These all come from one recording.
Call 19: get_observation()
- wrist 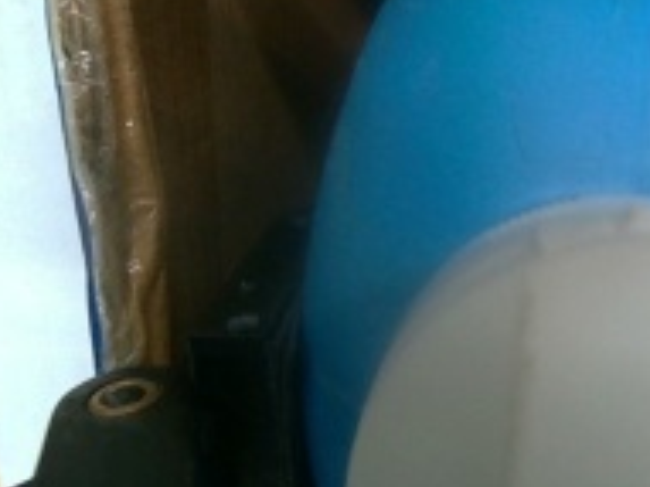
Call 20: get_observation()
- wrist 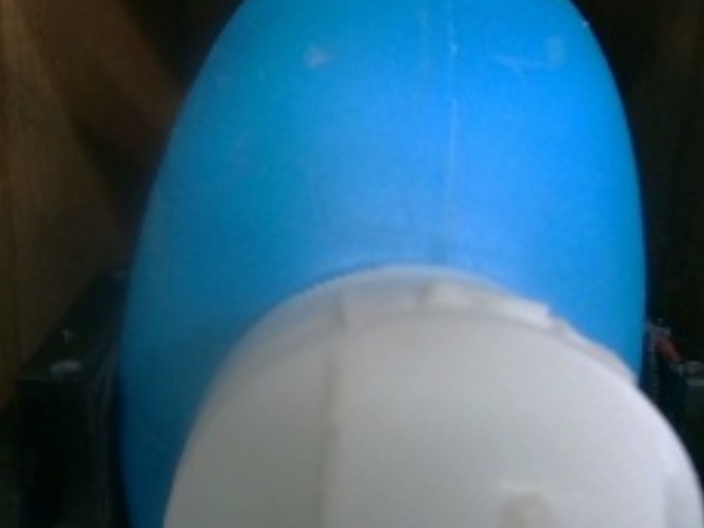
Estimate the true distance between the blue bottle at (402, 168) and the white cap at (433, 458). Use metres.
0.027
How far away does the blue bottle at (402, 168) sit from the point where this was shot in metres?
0.064
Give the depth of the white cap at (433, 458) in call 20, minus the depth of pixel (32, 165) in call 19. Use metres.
-0.217
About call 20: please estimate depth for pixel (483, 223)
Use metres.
0.065
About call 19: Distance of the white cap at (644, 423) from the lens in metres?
0.048
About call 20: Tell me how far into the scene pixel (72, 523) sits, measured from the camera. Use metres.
0.071
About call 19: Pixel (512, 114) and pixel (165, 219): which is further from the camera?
pixel (165, 219)
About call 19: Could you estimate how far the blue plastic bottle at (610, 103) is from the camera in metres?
0.059
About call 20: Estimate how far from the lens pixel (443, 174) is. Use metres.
0.064
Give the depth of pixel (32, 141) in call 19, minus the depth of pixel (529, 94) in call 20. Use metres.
0.200
